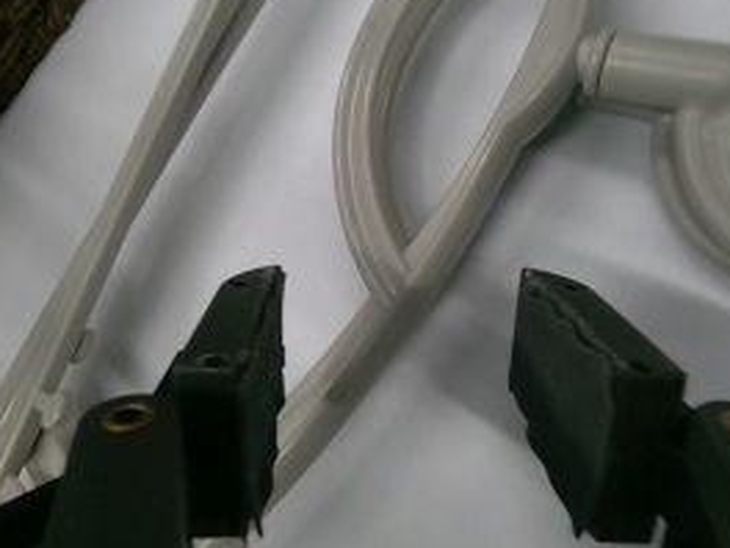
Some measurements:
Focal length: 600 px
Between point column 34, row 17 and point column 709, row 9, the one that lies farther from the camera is point column 34, row 17.
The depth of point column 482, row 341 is 0.132 metres.
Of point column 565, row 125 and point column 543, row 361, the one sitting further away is point column 565, row 125.
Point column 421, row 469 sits 0.129 metres from the camera.
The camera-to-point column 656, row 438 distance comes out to 0.070 metres.
